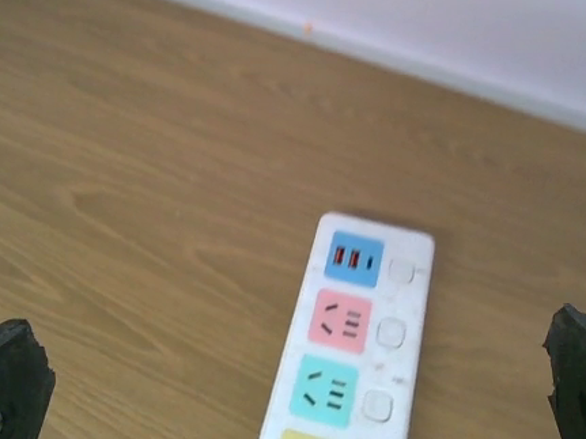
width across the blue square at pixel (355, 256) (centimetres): 3.4
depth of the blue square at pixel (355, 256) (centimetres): 34.6
